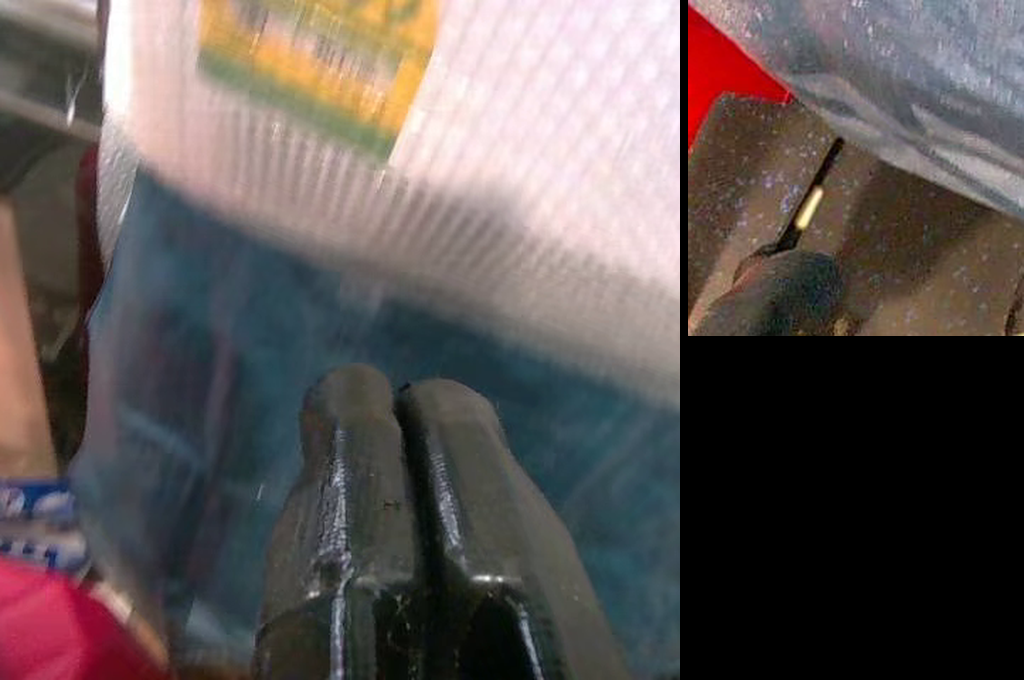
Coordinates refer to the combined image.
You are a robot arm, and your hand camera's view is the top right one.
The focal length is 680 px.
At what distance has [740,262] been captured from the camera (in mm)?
687

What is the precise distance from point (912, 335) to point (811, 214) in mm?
151

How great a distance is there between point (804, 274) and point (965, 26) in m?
0.101

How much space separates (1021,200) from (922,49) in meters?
0.163

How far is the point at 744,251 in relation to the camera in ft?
2.285

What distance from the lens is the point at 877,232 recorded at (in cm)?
64.8

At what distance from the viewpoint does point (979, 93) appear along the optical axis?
202 mm

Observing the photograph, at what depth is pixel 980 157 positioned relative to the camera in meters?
0.302

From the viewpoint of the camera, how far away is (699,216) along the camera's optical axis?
714mm

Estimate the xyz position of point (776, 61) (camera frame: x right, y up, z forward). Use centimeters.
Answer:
(-3.4, 4.7, 31.7)

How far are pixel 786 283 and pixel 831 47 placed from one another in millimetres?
192

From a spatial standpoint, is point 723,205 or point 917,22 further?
point 723,205

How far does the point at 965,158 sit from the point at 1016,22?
0.175 metres

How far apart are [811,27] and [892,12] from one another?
0.078m

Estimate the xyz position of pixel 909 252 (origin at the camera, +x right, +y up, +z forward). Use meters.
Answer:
(0.050, -0.080, 0.637)

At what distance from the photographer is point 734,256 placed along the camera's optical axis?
700 millimetres

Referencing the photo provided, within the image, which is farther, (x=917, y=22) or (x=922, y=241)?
(x=922, y=241)

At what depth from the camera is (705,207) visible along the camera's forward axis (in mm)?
712

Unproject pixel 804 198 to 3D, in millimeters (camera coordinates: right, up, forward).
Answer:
(-48, -31, 676)

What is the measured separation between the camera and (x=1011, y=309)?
0.590 metres

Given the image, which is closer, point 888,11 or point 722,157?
point 888,11
